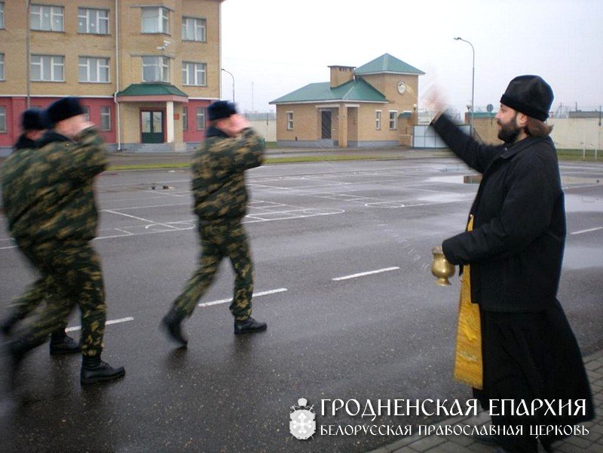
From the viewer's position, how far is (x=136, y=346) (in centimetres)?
605

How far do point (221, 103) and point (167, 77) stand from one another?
4610 cm

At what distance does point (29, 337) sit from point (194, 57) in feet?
161

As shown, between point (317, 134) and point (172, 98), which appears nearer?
point (172, 98)

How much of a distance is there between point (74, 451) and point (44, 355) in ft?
6.07

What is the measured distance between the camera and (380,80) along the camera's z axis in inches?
2445

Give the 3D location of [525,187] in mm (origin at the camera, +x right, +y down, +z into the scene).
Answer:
(1099, -190, 3605)

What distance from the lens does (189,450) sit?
13.6 ft

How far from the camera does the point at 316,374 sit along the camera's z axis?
214 inches

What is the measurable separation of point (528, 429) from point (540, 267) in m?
0.82

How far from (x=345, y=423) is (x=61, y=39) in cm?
4750

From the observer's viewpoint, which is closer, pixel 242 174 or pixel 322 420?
pixel 322 420

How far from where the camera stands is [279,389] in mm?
5121

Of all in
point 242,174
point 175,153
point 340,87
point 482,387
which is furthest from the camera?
point 340,87

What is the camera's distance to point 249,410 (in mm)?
4723

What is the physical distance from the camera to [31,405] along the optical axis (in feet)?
15.8

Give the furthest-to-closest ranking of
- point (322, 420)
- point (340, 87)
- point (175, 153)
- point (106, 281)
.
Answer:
point (340, 87) > point (175, 153) > point (106, 281) > point (322, 420)

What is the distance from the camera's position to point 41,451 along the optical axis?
416 cm

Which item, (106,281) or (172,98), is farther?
(172,98)

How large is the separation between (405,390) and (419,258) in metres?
5.22

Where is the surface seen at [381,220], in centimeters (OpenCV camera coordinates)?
(154, -12, 1420)

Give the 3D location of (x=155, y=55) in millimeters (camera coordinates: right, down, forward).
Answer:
(-9737, -11398, 49094)

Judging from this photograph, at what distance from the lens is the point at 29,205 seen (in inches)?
190
